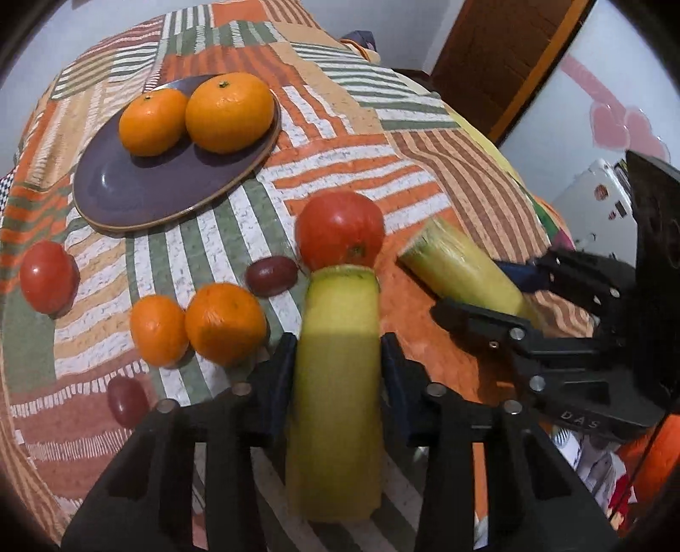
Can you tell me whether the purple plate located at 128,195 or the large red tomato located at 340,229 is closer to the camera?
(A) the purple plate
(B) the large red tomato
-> (B)
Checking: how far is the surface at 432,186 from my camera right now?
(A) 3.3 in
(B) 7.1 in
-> (B)
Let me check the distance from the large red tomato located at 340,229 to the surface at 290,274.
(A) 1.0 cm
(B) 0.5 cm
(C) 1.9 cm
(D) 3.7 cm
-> (D)
